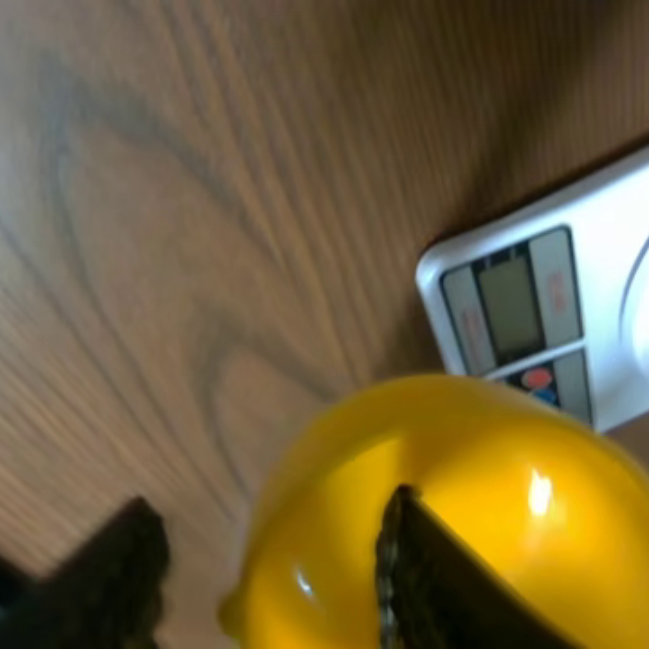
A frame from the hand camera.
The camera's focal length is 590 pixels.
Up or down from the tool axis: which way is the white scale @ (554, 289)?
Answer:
Down
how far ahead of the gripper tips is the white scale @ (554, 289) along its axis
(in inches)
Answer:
6.3 inches
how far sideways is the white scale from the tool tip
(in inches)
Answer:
Right by 4.7 inches
